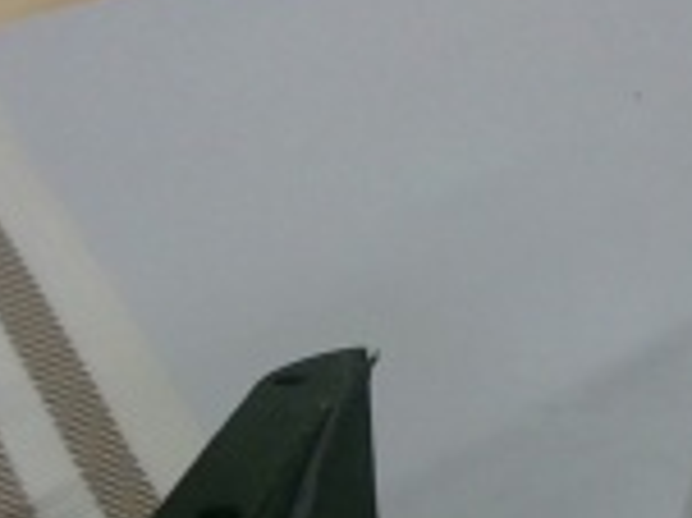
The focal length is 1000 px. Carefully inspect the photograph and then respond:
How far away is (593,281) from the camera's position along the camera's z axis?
0.847 ft

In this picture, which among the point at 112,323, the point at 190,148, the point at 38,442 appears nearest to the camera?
the point at 38,442

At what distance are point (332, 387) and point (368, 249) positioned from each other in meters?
0.17

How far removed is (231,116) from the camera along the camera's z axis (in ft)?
1.00

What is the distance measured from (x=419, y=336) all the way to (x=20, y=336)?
0.306 ft

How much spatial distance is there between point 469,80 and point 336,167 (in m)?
0.06

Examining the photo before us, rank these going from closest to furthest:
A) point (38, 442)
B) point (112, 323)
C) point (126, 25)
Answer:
point (38, 442)
point (112, 323)
point (126, 25)

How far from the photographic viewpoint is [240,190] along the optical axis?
0.931ft

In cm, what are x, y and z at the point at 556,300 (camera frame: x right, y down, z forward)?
(5.5, 1.1, 25.5)

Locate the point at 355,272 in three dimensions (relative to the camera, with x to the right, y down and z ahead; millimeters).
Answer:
(3, 4, 264)

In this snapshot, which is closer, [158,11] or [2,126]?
[2,126]

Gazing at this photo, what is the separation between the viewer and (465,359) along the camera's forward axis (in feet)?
0.80

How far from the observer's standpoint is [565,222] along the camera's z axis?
0.27 m

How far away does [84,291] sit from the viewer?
26.3cm

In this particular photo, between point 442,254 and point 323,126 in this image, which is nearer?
point 442,254

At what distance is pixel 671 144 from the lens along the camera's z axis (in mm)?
292

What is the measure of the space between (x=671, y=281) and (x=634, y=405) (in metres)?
0.04

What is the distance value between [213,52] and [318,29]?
3.4cm

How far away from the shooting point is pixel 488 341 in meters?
0.25

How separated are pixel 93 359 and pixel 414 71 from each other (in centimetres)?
13.3

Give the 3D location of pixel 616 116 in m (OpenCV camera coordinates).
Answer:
(0.083, -0.044, 0.300)

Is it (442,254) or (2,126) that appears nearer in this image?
(442,254)

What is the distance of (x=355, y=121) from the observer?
0.30 metres
